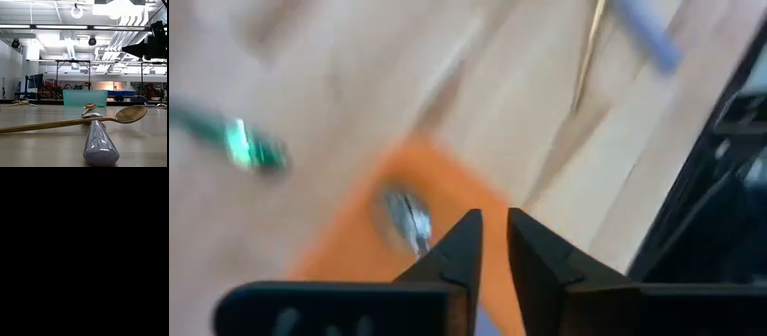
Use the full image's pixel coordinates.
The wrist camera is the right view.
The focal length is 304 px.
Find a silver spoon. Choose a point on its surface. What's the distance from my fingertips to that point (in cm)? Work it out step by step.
Where the fingertips would meet: pixel (498, 223), depth ~ 11.0 cm
Silver spoon: pixel (407, 216), depth ~ 19.5 cm
Forward = object depth - fingertip depth = 19.5 - 11.0 = 8.5 cm
Right of the fingertips ~ -5.0 cm
Down from the fingertips ~ 1.1 cm
Straight-line distance = sqrt(forward**2 + right**2 + down**2) = sqrt(8.5**2 + (-5.0)**2 + 1.1**2) = 9.9 cm
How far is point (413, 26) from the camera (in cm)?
19.4
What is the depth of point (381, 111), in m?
0.190
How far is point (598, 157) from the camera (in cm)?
24.7
